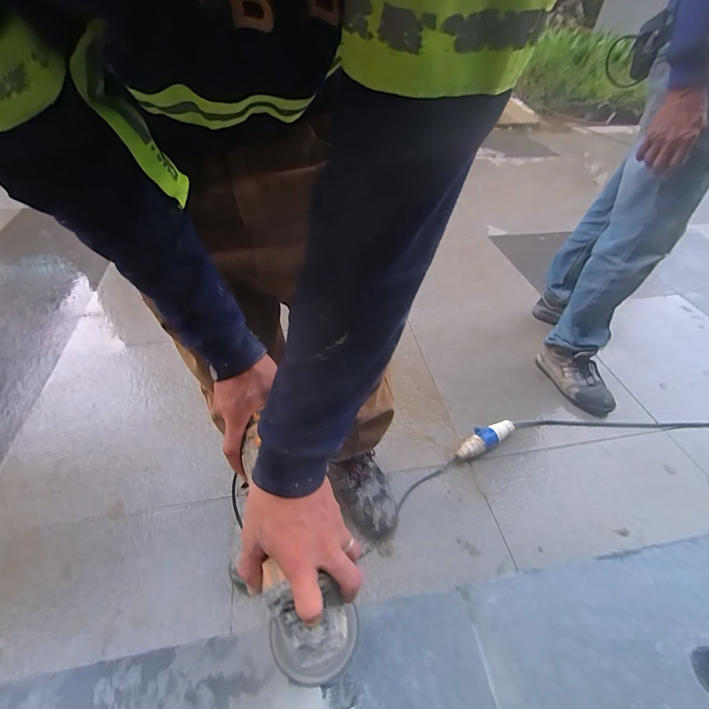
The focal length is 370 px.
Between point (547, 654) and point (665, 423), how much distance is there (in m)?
0.996

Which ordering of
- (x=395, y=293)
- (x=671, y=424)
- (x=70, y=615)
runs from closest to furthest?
(x=395, y=293) < (x=70, y=615) < (x=671, y=424)

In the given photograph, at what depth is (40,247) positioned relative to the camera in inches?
74.30

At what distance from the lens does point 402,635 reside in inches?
14.88

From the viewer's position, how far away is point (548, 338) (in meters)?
1.157

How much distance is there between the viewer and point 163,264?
13.40 inches

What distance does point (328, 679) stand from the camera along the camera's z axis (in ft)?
1.156

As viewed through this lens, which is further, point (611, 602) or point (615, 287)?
point (615, 287)

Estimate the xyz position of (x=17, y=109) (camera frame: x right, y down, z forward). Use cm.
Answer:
(-21.7, -15.8, 23.7)

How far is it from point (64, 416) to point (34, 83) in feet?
3.550

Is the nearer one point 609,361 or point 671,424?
point 671,424

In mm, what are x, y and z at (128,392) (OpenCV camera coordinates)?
(-680, 114, 1107)

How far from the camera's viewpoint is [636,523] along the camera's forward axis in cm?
85.1

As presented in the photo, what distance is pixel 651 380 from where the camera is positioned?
3.877 ft

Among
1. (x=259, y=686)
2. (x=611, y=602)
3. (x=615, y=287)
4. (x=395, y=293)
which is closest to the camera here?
(x=395, y=293)

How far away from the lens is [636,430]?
3.495 feet

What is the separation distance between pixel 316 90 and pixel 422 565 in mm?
867

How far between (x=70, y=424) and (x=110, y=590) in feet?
1.654

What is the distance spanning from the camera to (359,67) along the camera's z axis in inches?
7.32

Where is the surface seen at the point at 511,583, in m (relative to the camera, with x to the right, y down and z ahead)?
(0.179, 0.261, 0.418)

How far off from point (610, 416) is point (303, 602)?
1.181 meters

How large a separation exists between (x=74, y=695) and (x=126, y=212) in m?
0.442

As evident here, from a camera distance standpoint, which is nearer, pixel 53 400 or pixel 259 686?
pixel 259 686
